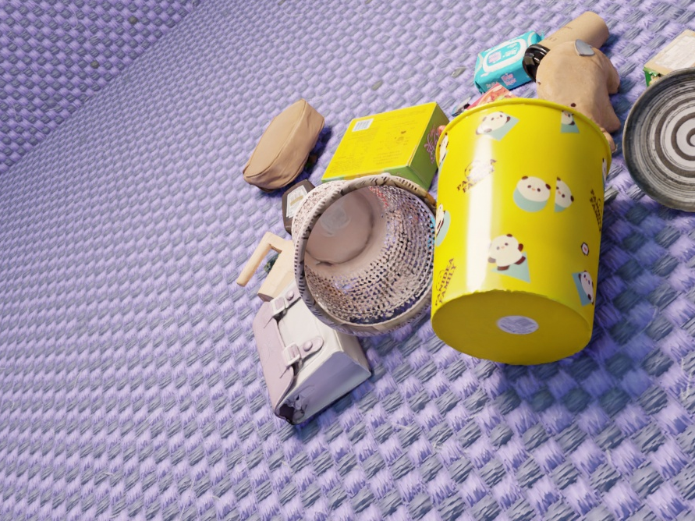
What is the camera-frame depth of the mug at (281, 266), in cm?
119.0
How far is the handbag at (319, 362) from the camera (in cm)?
106.4
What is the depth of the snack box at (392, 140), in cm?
128.7
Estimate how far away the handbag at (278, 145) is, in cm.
148.9
